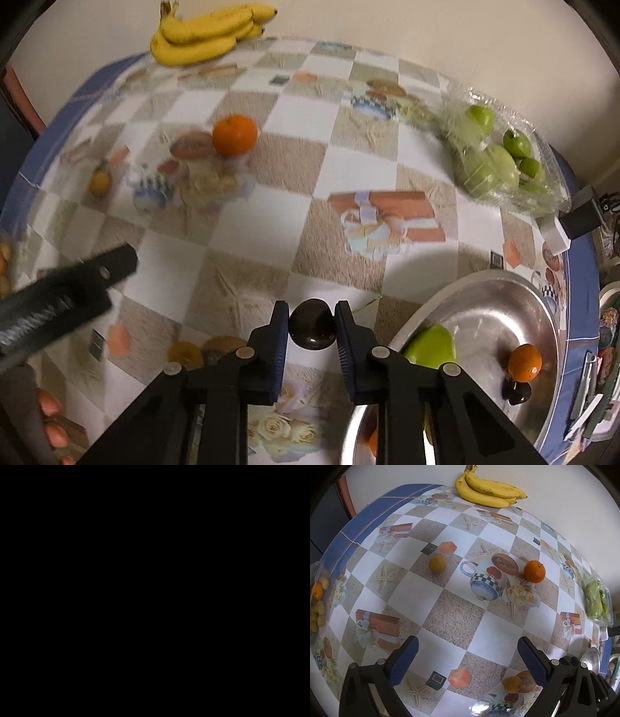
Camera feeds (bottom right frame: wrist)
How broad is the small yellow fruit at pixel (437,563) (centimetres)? about 2.6 cm
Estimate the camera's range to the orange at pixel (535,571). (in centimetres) about 16.5 cm
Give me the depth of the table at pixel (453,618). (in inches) about 6.2 in
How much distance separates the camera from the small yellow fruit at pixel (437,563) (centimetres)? about 15.5 cm
